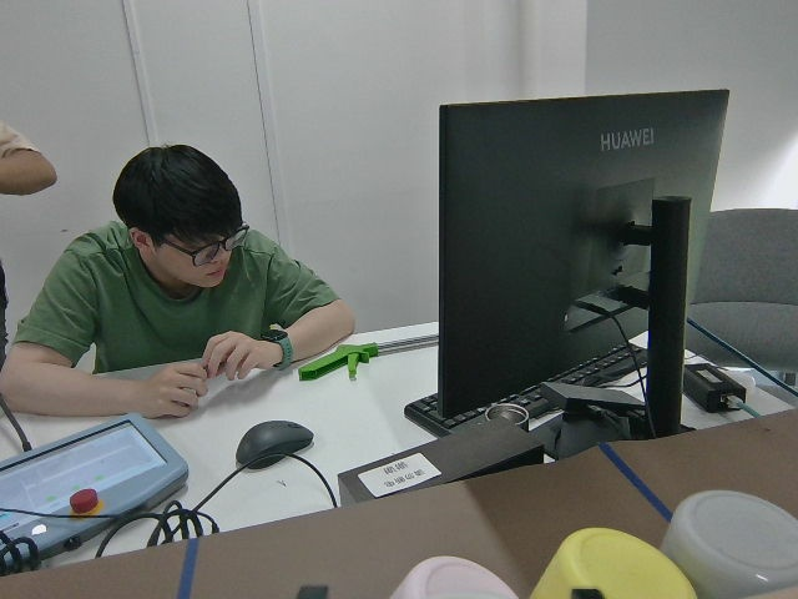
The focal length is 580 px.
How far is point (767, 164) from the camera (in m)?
2.017
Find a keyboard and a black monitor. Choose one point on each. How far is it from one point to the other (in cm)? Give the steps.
Keyboard: at (605, 368), depth: about 95.5 cm
Black monitor: at (550, 181), depth: about 59.1 cm
Offset in the image plane: about 30.1 cm
Depth offset = 95.5 - 59.1 = 36.4 cm
Distance = sqrt(offset in the image plane^2 + depth offset^2) = sqrt(30.1^2 + 36.4^2) = 47.2 cm
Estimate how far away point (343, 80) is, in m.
2.238
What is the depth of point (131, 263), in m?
1.069
